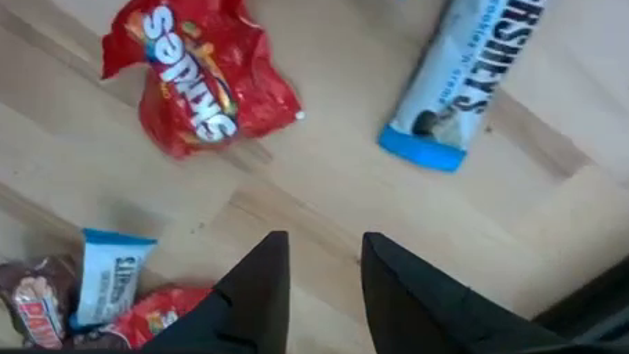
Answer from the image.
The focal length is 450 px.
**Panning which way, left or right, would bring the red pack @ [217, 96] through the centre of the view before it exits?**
Left.

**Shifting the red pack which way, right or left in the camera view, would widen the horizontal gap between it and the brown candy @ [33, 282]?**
Right.

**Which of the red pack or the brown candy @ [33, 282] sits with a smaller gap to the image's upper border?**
The red pack.

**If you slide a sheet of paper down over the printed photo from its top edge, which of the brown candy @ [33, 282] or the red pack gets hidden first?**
The red pack.

